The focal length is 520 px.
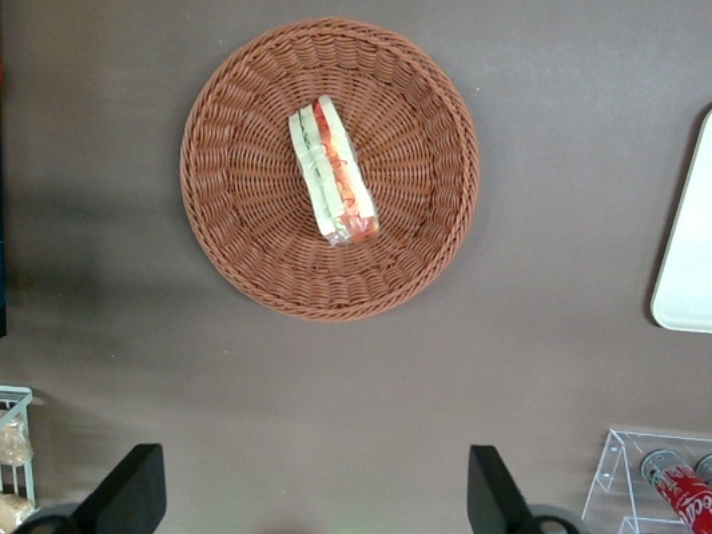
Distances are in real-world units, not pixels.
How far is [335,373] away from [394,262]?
0.161 m

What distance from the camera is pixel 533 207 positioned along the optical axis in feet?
1.889

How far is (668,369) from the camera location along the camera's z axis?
634 mm

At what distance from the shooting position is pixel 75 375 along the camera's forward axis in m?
0.619

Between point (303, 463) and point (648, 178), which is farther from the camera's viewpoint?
point (303, 463)

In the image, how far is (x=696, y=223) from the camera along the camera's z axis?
58.0 cm

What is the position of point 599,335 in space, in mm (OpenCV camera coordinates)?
(294, 83, 620)

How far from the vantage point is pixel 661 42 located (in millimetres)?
533

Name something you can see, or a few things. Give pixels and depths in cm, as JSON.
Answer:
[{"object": "round woven wicker basket", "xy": [249, 180], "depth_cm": 55.3}]

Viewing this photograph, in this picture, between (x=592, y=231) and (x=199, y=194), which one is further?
(x=592, y=231)

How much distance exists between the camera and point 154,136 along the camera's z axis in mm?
547

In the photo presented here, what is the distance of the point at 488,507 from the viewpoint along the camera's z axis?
0.122 meters

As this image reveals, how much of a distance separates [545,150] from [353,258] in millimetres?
237

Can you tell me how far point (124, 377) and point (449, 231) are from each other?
0.421 m

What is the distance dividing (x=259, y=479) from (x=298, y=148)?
0.430 metres

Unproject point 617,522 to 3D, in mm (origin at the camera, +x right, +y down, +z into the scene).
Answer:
(361, 353, 695)

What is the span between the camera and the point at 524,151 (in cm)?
55.9

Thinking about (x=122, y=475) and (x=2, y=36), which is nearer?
(x=122, y=475)
